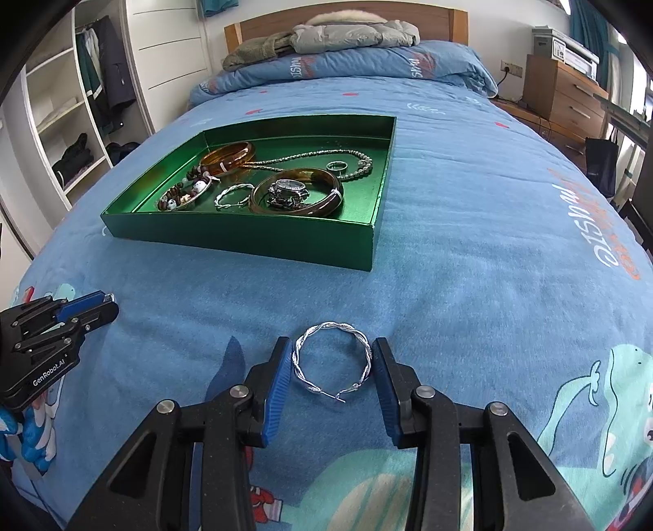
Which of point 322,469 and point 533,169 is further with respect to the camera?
point 533,169

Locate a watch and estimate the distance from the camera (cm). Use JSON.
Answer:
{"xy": [287, 189], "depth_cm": 17.4}

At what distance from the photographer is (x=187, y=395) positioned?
107mm

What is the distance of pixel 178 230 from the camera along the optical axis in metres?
0.166

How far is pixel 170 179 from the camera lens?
279mm

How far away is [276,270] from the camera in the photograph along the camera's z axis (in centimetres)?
15.2

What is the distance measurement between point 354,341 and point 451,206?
5.49 inches

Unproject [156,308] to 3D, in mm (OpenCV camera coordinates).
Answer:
(-123, 21, 144)

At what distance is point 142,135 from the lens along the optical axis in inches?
40.35

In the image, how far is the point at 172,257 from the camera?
173 mm

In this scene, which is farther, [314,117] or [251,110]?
[251,110]

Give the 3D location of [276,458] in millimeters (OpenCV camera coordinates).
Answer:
(-24, 79, 88)

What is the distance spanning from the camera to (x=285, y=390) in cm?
9.4

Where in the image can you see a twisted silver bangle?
(333, 361)

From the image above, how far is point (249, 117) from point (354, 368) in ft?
1.806

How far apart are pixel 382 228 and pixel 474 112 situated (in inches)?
21.94

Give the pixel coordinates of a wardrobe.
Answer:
(82,102)

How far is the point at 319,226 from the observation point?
13.0cm

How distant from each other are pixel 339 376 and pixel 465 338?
6.8cm

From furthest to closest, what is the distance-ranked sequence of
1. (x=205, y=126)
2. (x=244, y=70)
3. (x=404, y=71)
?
1. (x=244, y=70)
2. (x=404, y=71)
3. (x=205, y=126)
